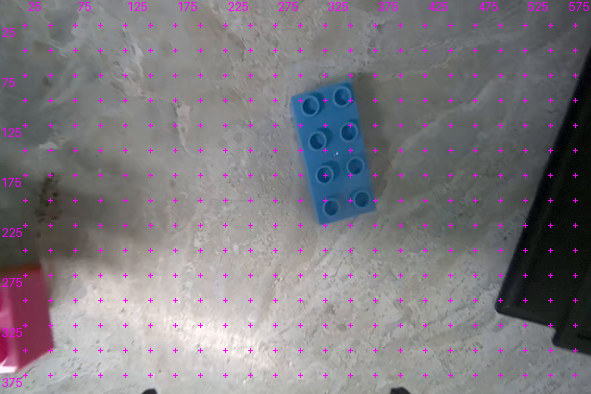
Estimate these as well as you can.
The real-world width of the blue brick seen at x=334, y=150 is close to 31 millimeters.
